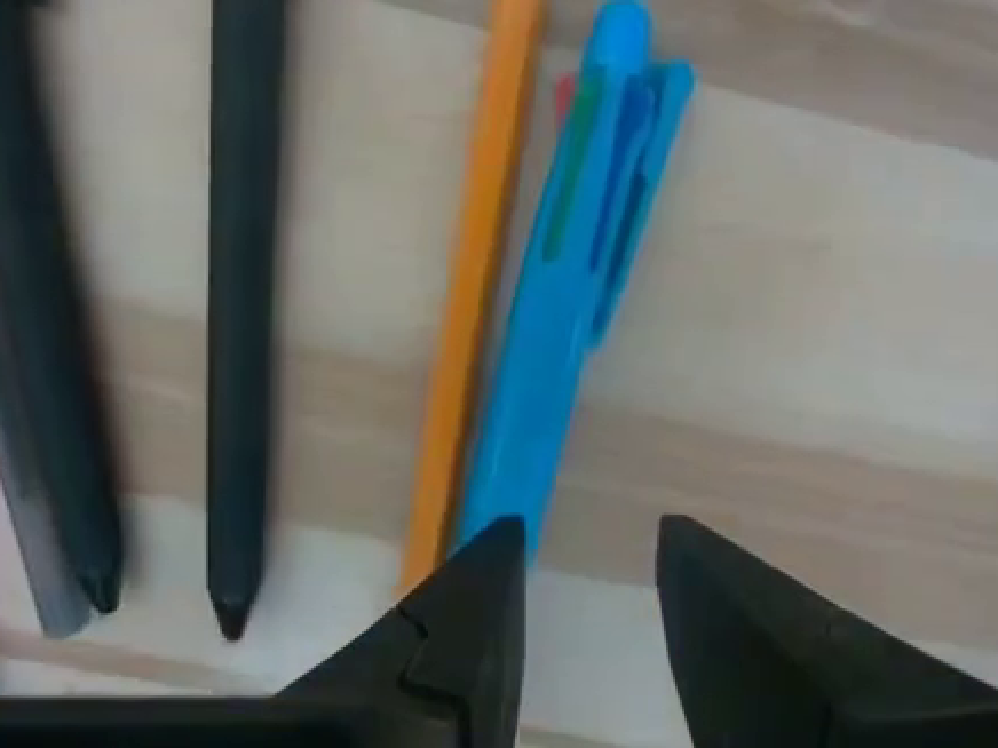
**Question:** When pixel columns are numbered from the right, which object has the smaller column index, the black pen @ (252, 186) or the blue pen @ (635, 92)?
**Answer:** the blue pen

**Question:** Do you disagree or agree: the gripper isn't to the right of the black pen @ (252, 186) in the wrist camera image.
**Answer:** disagree

